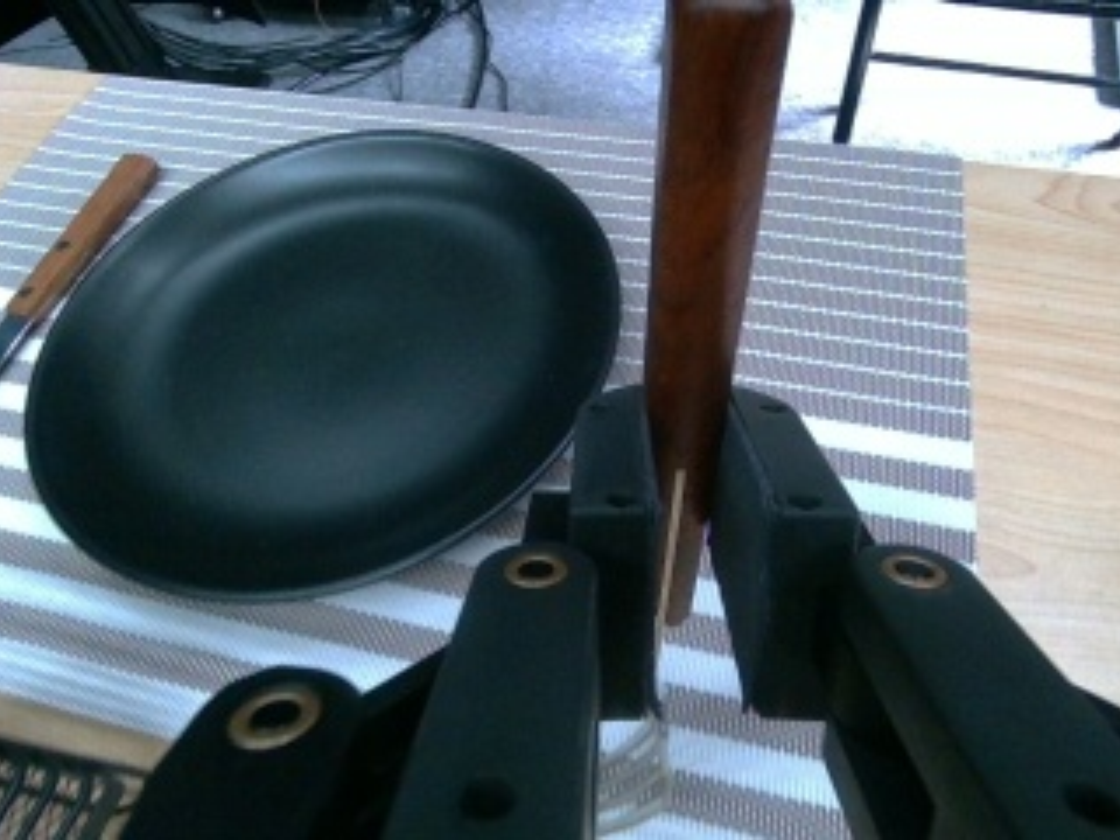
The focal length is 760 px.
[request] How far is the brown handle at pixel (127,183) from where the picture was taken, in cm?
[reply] 35.8 centimetres.
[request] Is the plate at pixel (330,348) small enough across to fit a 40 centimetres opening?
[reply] Yes.
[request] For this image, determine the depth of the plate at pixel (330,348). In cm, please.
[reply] 29.3 centimetres.
